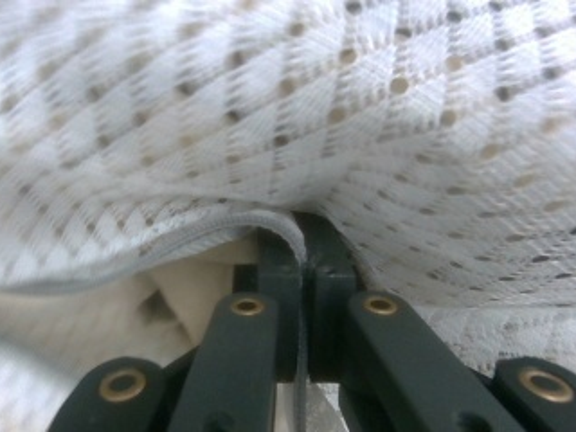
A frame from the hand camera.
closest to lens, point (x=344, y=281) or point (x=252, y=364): point (x=252, y=364)
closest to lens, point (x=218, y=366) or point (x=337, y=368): point (x=218, y=366)
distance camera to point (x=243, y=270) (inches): 3.5
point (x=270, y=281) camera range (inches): 3.2
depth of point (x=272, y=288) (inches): 3.2
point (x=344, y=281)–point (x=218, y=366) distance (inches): 1.3
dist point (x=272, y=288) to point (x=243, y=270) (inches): 0.5
